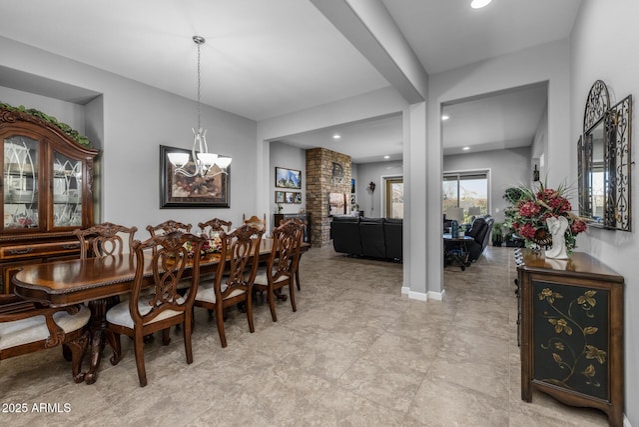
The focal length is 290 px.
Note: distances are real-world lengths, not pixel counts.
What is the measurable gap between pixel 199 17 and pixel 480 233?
5215mm

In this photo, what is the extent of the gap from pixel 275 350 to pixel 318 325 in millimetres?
584

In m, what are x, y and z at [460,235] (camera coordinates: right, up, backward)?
(2.81, -0.44, -5.74)

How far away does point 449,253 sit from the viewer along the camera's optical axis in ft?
18.1

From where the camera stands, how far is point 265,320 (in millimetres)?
2910

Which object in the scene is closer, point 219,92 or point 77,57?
point 77,57

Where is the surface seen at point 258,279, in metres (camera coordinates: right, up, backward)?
(-0.62, -0.67, -2.94)

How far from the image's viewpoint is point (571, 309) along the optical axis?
1.55 meters

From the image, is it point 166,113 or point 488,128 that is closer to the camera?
point 166,113

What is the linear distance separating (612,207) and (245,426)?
231cm

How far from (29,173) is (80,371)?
225 cm

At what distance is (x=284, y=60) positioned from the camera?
3209 mm

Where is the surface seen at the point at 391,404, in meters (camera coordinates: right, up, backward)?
(0.42, -1.11, -1.69)

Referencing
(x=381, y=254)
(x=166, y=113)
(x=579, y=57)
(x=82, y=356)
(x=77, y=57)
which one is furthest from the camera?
(x=381, y=254)

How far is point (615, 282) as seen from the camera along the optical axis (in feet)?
4.75

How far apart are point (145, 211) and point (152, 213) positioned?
10 cm

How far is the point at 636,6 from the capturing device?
134 cm

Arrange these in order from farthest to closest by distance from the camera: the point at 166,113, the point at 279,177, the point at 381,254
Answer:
the point at 279,177
the point at 381,254
the point at 166,113

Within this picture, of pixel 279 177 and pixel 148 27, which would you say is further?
pixel 279 177

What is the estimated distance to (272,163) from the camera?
7043 millimetres

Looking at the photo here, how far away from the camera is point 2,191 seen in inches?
109

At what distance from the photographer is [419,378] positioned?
194cm

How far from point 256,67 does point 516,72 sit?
281cm
